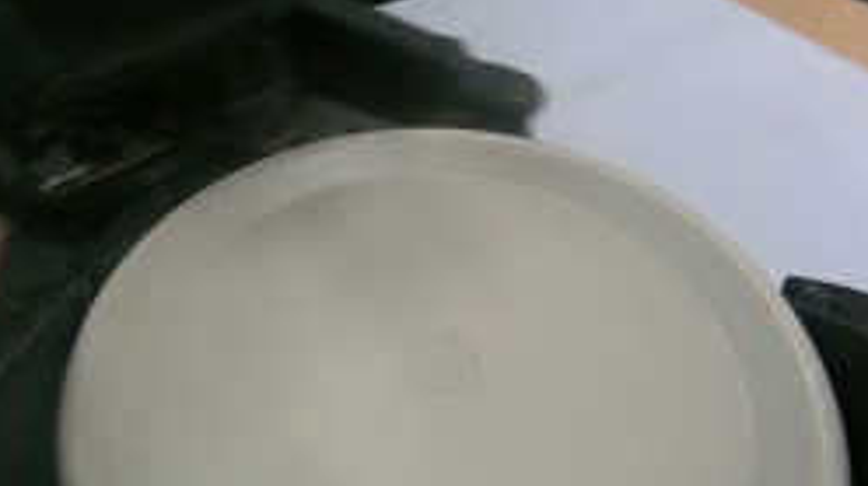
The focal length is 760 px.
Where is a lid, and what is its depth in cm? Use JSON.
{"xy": [456, 445], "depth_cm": 7.1}
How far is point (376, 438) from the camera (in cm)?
7.1
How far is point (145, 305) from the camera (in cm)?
8.0
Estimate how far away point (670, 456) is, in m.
0.07
